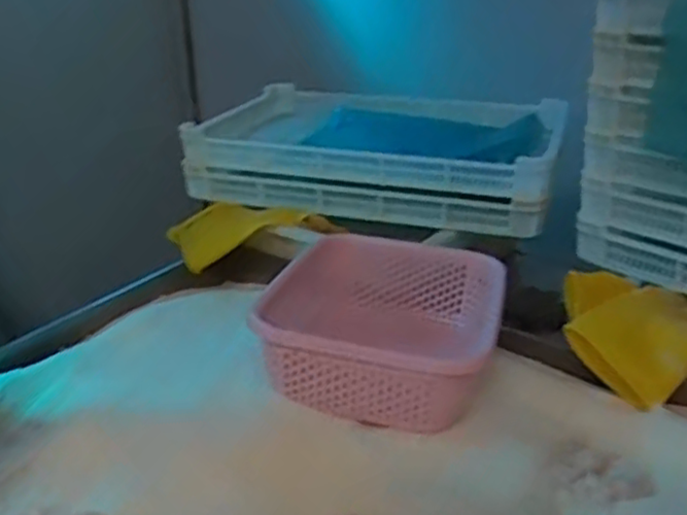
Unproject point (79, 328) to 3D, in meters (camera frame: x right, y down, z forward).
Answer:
(-0.402, 0.108, 1.101)

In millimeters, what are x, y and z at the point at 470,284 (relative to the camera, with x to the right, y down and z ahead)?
(170, 37, 967)

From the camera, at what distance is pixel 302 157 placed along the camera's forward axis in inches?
44.79

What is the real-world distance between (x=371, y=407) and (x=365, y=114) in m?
0.81

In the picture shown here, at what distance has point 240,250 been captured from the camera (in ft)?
3.96

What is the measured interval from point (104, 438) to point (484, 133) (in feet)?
2.65

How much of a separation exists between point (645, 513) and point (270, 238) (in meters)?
0.69

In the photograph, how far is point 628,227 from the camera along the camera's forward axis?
0.90 m

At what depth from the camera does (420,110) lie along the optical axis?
53.33 inches

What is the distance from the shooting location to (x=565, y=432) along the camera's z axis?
731 mm

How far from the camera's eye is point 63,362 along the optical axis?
0.91 metres

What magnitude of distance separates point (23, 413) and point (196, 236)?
0.44 meters

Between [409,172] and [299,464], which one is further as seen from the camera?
[409,172]

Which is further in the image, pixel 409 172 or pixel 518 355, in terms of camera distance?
pixel 409 172

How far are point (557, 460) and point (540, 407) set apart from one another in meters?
0.08

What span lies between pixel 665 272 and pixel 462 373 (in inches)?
14.33

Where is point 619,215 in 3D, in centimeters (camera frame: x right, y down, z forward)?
(34.6, -5.2, 90.7)

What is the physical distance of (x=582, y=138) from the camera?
93.2 cm

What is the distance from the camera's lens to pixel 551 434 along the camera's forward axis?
725 millimetres

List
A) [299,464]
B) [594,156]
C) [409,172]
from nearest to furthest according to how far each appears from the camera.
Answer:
1. [299,464]
2. [594,156]
3. [409,172]

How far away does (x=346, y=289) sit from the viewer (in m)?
1.02

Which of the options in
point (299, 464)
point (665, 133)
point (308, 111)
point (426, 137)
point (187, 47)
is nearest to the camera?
point (299, 464)

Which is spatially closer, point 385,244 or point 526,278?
point 385,244
